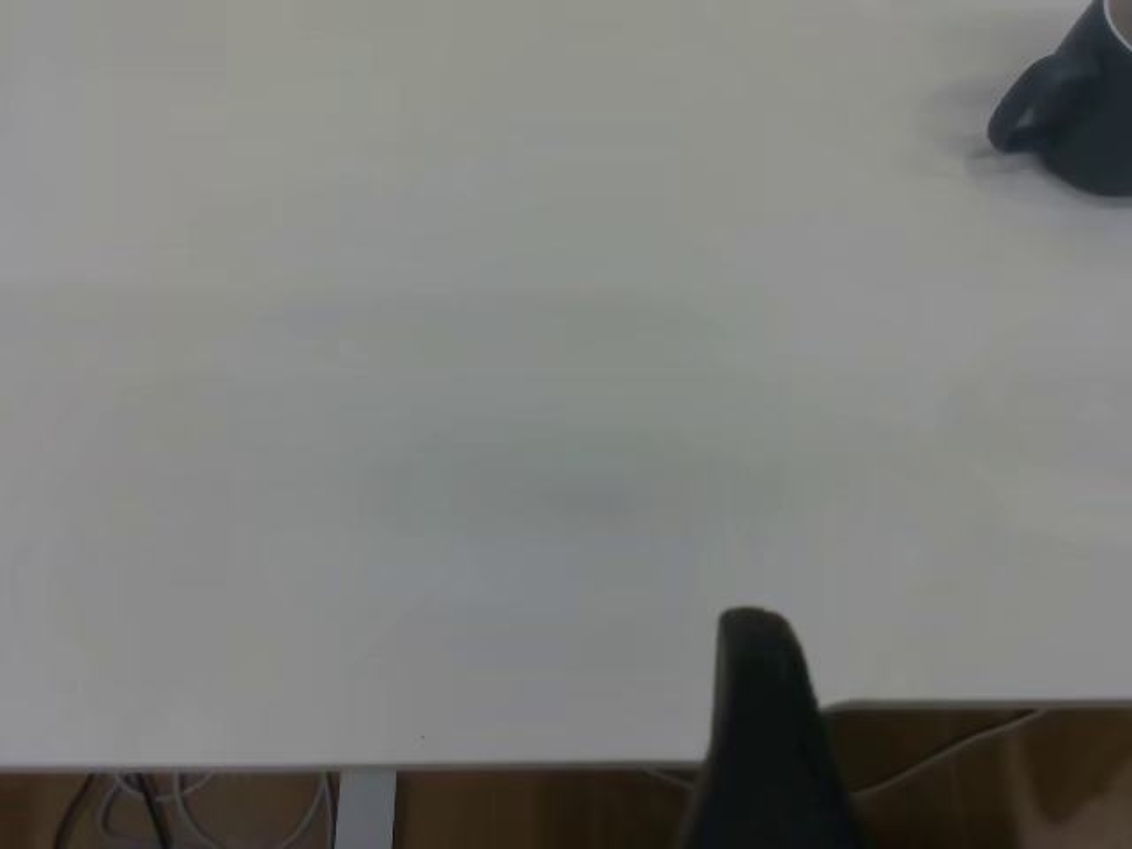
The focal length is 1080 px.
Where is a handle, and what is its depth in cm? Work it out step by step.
Position in the image: (1051, 80)
Edge pixels: (996, 147), (1073, 57)
Size in pixels = √((1073 - 996)² + (147 - 57)²) = 118 px
Real size ≈ 5.8 cm
Depth = focal length · real size / size in pixels = 1080 · 5.8 / 118 = 53.1 cm
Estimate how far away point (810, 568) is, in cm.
49.5
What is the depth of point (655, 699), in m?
0.466
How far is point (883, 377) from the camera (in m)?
0.538
